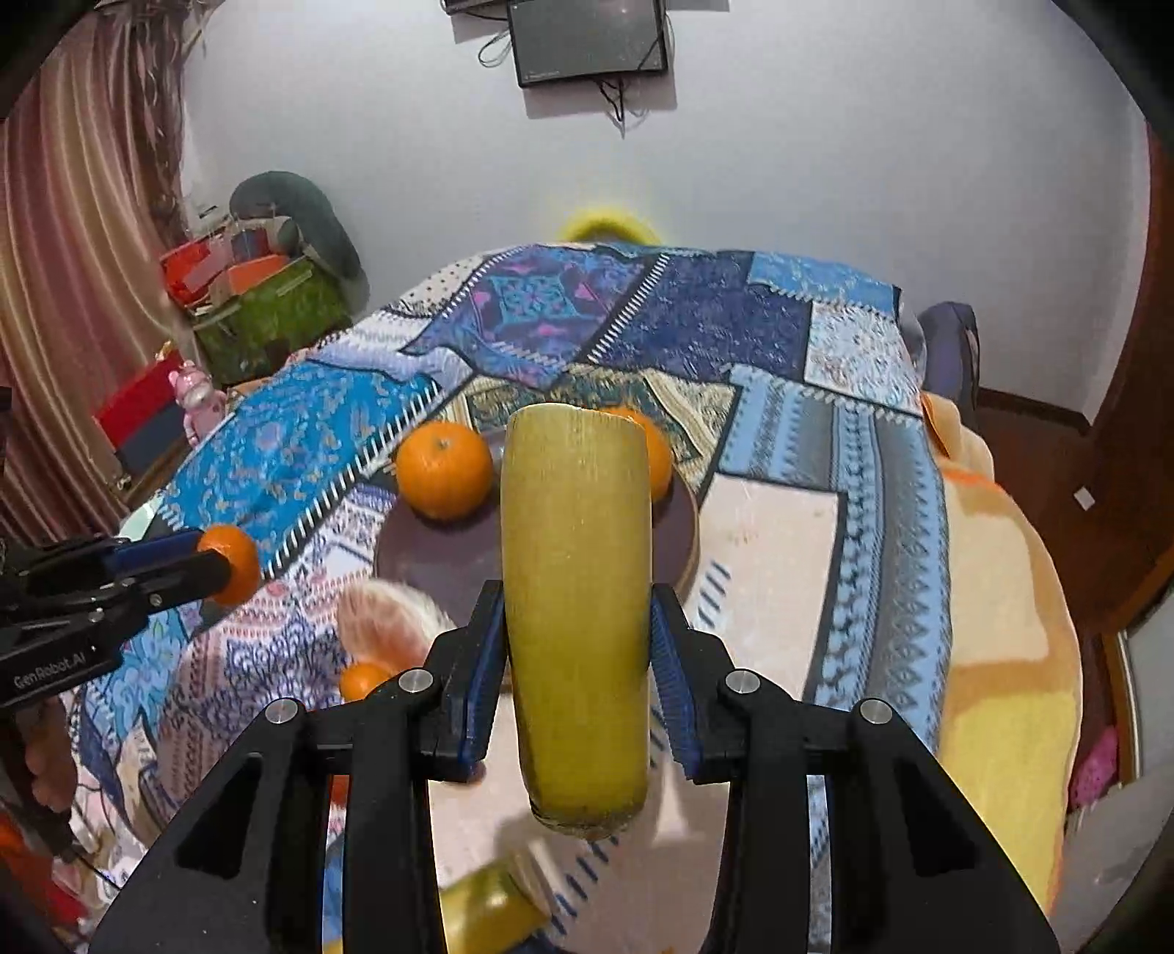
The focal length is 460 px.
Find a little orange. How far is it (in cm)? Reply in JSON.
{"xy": [442, 461], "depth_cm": 26.7}
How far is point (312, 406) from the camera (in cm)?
36.9
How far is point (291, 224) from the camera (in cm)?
111.0
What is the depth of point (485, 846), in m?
0.149
